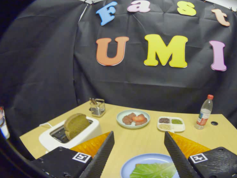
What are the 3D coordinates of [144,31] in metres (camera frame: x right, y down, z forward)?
(0.191, -0.575, 0.735)

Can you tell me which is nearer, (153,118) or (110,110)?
(153,118)

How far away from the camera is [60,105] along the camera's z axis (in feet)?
3.043

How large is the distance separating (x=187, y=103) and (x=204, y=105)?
1.152ft

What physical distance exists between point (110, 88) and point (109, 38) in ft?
1.738

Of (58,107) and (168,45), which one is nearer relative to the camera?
(168,45)

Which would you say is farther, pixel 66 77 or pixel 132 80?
pixel 66 77

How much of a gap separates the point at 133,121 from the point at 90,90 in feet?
2.054

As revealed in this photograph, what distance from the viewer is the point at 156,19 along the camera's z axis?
2.180 feet

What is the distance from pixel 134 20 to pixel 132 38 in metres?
0.218

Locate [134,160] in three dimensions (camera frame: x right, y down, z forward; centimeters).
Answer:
(3.5, 28.4, 27.6)

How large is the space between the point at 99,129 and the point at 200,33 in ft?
3.399

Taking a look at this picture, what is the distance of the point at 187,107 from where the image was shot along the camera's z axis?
724mm

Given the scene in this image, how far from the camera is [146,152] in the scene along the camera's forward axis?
0.326 metres

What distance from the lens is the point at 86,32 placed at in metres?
0.900

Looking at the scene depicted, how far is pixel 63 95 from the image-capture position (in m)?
0.949

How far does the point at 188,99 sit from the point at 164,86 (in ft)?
0.816

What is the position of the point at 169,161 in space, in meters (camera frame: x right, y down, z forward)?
(0.154, 0.297, 0.240)

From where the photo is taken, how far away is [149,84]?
807mm

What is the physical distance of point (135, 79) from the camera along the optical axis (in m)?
0.846

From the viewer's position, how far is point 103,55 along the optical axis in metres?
0.909
